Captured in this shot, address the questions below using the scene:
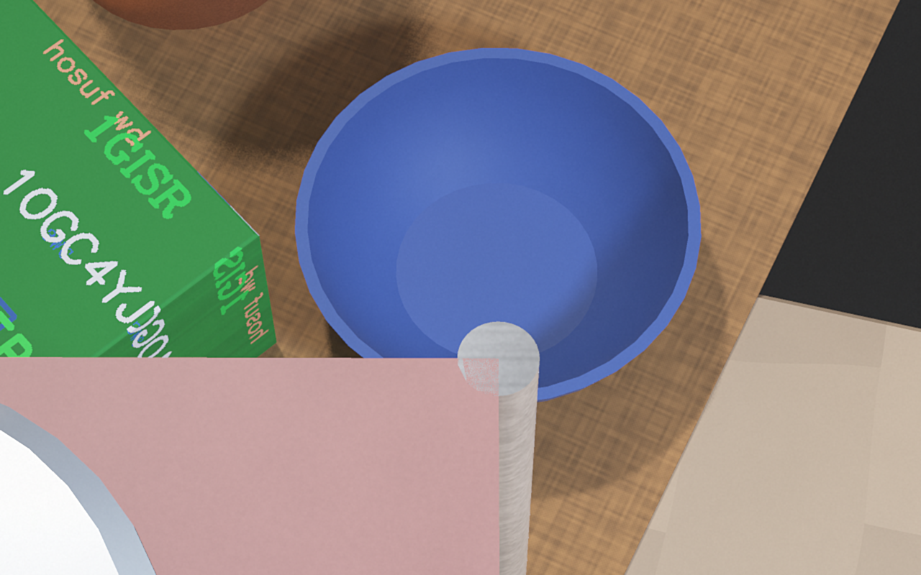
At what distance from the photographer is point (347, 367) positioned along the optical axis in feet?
1.06

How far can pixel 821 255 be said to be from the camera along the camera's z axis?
1.27 metres

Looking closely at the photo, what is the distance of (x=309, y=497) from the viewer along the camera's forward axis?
0.31 metres

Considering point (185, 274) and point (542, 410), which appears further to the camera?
point (542, 410)

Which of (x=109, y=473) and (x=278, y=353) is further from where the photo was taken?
(x=278, y=353)

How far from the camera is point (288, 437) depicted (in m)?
0.32

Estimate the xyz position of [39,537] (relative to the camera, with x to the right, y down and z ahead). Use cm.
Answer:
(-4.8, 2.9, 27.3)

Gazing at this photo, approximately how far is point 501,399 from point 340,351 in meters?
0.27

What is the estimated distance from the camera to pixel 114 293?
1.734 ft

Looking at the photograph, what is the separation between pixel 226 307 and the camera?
0.55 m

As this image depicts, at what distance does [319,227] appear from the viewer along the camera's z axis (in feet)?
1.88

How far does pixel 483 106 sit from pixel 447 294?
0.161ft

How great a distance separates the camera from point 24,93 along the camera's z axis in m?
0.55

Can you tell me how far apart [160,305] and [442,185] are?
10.0 centimetres

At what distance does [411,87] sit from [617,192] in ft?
0.19

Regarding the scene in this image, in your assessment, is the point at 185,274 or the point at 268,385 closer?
the point at 268,385

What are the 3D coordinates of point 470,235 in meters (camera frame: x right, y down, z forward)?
(0.003, -0.013, 0.595)

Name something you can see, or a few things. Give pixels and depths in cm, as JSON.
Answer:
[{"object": "bowl", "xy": [499, 214], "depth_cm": 59.8}]
